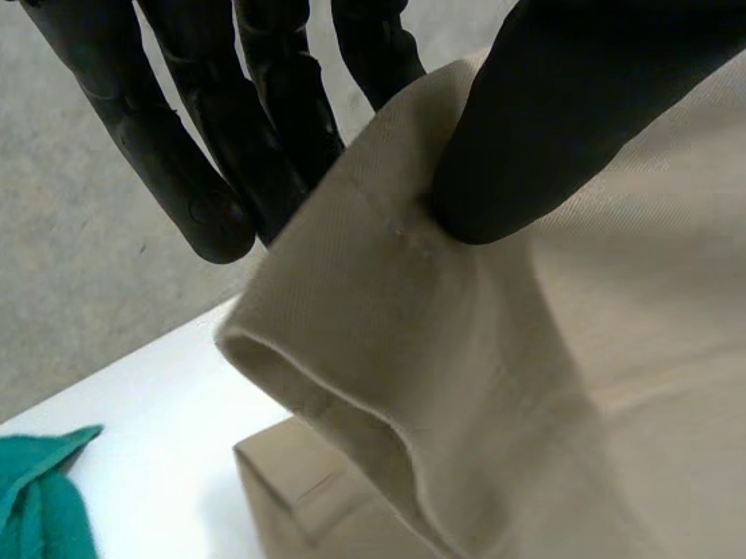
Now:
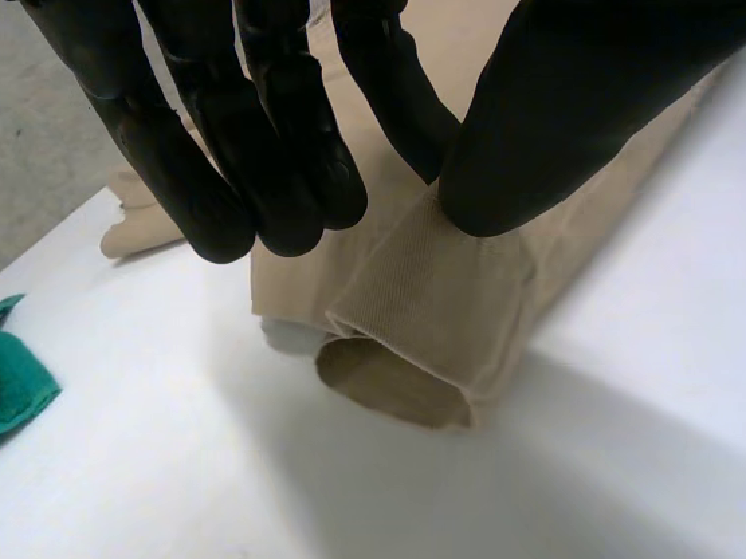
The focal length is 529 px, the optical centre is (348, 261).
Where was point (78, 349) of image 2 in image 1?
[143, 558]
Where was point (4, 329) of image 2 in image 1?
[72, 473]
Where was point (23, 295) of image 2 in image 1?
[103, 426]
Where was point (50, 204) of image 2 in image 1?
[151, 320]
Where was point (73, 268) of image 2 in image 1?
[158, 417]
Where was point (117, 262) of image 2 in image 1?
hidden
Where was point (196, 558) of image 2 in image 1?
out of view
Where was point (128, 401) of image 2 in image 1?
out of view
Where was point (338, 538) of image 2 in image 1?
out of view
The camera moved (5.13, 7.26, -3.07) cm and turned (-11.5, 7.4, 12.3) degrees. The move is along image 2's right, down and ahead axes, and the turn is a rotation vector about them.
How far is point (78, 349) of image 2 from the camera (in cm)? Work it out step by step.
In image 1: (143, 558)
Lens distortion: small
Without the rotation = (143, 558) rotated by (11.5, -7.4, -12.3) degrees = (140, 483)
Disparity in y = 483 - 349 = 134 px
Pixels from centre = 483 - 261 = 222 px
Depth = (focal length × move down - pixels from centre × move ahead) / disparity = (529 × 7.26 - 222 × (-3.07)) / 134 = (3840.54 - (-681.54)) / 134 = 4522.08 / 134 = 33.7 cm
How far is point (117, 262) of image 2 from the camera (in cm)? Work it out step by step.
In image 1: hidden, so can't triangulate
Estimated depth ≈ 41.0 cm
